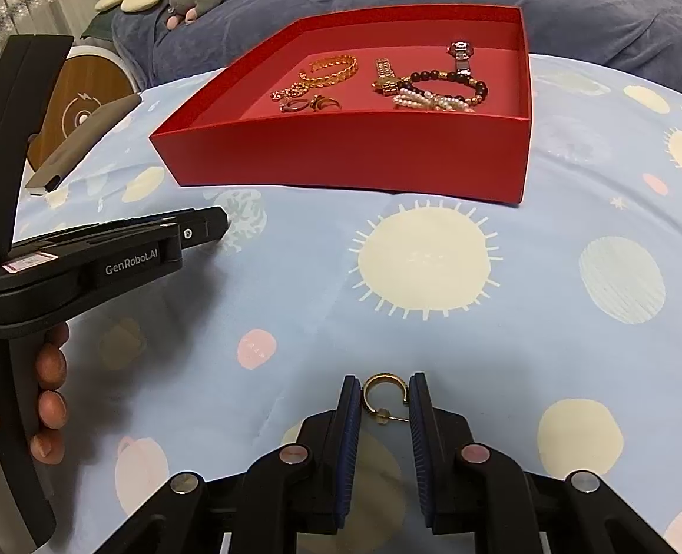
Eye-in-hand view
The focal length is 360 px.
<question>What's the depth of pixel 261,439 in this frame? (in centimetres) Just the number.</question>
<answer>13.2</answer>
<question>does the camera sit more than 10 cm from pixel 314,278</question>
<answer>yep</answer>
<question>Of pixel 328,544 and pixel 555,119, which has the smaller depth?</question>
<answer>pixel 328,544</answer>
